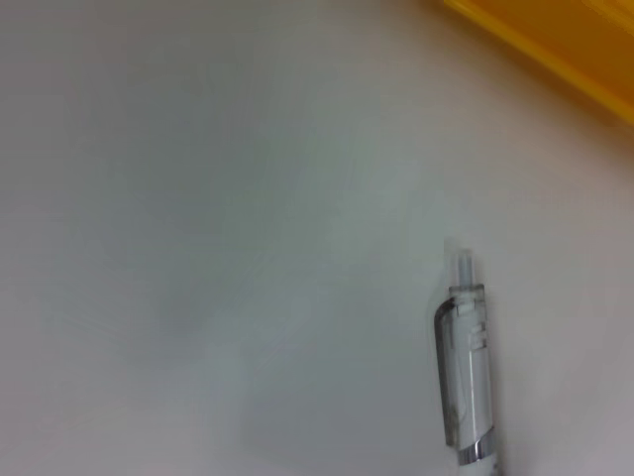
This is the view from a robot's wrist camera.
Tell me the distance from the viewpoint to the point at (554, 208). Report lengths in inches. about 7.7 inches
Give the depth of the point at (65, 356) relative to the camera. Report lengths in inches. about 7.7 inches
Estimate the camera's range to the point at (441, 238). Report lengths in inches. about 7.7 inches
Give the depth of the point at (32, 386) relative to the camera. Report lengths in inches. about 7.7 inches
